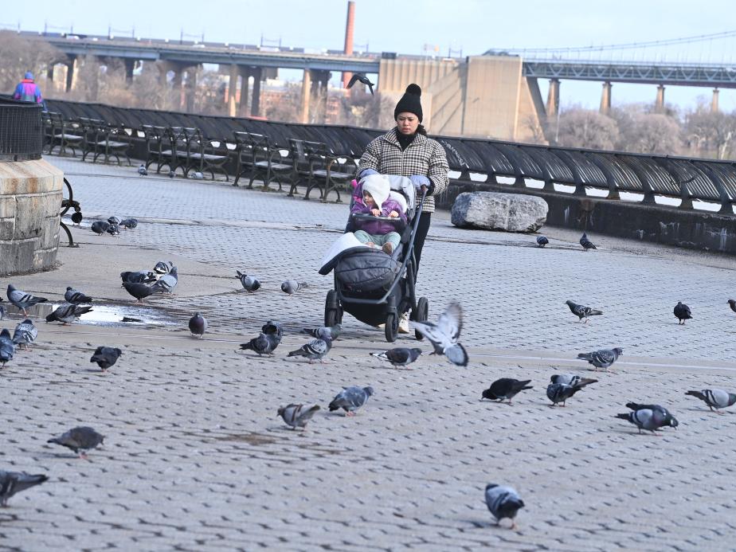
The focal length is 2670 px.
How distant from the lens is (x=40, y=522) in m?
9.98

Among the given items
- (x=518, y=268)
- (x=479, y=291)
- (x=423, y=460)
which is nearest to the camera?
(x=423, y=460)

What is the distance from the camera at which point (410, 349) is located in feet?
57.1

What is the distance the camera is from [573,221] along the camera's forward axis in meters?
45.9

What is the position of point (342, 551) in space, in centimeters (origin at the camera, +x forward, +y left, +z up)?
(967, 9, -100)

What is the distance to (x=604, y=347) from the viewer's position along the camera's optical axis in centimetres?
2019

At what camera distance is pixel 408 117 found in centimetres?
2064

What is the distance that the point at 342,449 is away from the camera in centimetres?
1284

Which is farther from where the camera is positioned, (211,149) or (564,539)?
(211,149)

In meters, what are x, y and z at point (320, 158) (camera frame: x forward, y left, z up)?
(53.63, 0.95, 2.36)

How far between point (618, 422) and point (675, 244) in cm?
2608

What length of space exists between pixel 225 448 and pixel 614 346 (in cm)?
829

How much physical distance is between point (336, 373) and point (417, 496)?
5496mm

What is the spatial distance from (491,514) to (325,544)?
119cm

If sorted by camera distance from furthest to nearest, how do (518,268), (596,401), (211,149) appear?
1. (211,149)
2. (518,268)
3. (596,401)

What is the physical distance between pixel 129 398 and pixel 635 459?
2852 millimetres

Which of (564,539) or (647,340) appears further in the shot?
(647,340)

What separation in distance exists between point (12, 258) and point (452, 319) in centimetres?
705

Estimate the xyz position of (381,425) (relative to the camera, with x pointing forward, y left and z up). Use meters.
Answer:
(14.01, -0.07, -0.79)

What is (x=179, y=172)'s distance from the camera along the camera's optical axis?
65212mm

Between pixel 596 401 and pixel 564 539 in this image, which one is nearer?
pixel 564 539

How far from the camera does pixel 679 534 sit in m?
10.8

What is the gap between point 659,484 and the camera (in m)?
12.4
